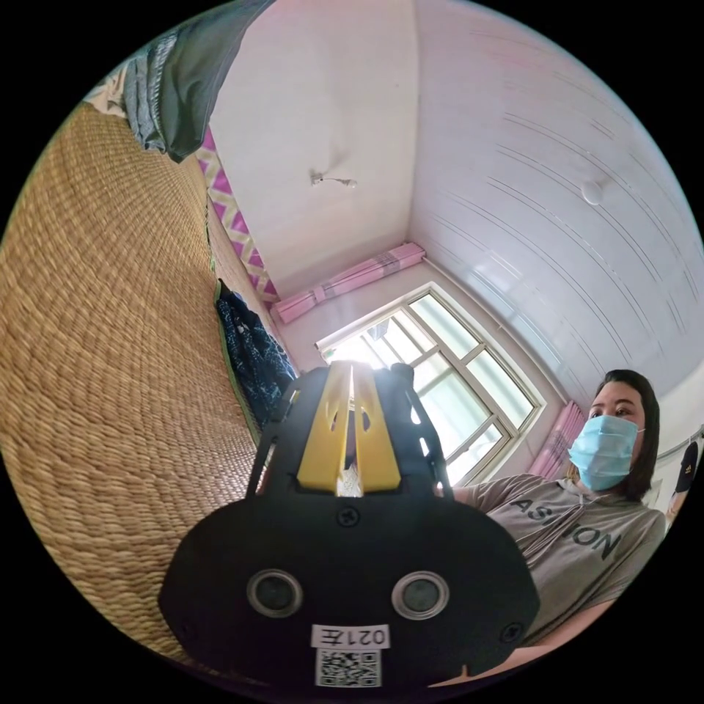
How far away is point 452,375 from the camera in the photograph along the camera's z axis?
2.757 m

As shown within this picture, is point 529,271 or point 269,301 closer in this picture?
point 529,271

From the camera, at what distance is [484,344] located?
2.891 metres

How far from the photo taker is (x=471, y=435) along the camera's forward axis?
238.9 cm

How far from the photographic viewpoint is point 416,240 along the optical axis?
329.6 centimetres

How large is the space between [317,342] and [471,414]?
2.360 metres

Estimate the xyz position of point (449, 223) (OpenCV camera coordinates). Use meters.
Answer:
(1.407, -2.012, 2.488)

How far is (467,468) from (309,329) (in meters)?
2.883

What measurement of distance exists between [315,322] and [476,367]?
2496 millimetres

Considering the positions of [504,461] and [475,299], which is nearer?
[504,461]

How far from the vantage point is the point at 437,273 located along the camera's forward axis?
3.342 metres

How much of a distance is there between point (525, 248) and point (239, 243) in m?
3.428

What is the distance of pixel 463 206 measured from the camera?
209.3 cm

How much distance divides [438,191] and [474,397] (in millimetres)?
2984

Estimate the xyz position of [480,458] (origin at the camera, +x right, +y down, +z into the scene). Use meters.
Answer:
(1.700, 1.337, 2.274)

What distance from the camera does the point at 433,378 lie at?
2.753m

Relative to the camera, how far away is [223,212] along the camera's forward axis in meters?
1.588

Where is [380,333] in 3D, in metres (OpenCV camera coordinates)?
(0.414, -0.404, 3.176)

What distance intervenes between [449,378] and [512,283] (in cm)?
163.5

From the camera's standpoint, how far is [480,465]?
2.209m

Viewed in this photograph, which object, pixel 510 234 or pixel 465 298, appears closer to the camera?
pixel 510 234
